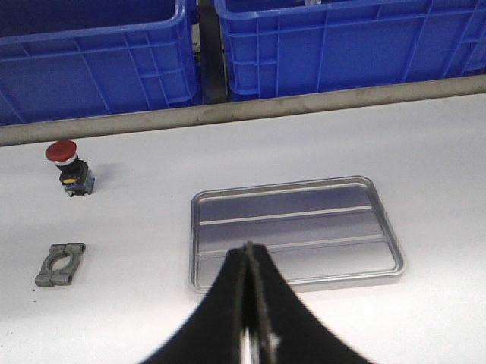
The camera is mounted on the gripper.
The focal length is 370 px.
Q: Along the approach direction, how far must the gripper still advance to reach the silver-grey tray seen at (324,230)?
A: Approx. 292 mm.
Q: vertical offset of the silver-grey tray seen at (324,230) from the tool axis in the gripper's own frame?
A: Move the gripper 147 mm down.
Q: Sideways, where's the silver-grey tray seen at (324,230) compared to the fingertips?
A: Roughly 94 mm right.
